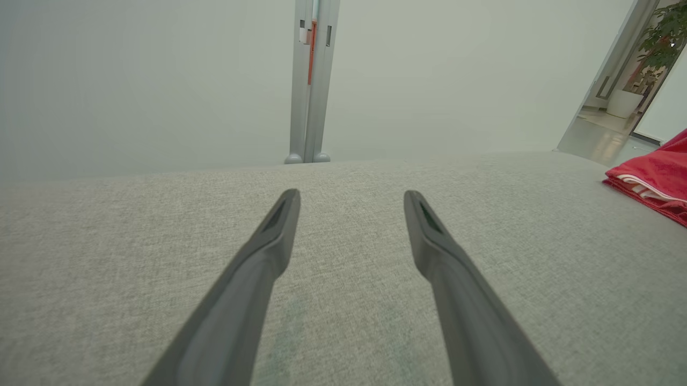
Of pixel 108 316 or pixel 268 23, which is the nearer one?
pixel 108 316

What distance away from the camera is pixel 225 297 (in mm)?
63

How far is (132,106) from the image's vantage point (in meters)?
0.431

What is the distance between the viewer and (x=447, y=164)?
1.115 feet

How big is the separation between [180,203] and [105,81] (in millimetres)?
377

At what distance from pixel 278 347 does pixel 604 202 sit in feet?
1.275

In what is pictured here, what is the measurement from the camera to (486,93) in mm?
710

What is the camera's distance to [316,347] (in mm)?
113

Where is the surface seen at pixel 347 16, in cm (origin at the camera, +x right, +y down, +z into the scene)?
(0.8, -31.5, 48.7)

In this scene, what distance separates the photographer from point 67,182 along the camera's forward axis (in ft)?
0.677

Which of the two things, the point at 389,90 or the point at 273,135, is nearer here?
the point at 273,135

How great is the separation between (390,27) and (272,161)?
372 mm

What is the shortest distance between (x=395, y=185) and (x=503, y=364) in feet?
0.697

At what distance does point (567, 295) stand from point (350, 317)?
0.142 m

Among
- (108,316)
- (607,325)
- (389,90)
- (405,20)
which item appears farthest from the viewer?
(389,90)

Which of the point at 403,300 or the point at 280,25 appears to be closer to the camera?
the point at 403,300

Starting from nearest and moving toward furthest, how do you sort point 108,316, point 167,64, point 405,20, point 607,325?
1. point 108,316
2. point 607,325
3. point 167,64
4. point 405,20

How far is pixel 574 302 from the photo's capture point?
155 millimetres

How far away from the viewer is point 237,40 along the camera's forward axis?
0.441 meters

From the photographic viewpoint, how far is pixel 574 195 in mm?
300

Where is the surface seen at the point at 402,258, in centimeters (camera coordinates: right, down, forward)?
(3.8, 4.8, 16.7)

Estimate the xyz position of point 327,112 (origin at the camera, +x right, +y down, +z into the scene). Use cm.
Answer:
(-3.4, -15.7, 57.1)

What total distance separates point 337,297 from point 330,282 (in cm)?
1.0
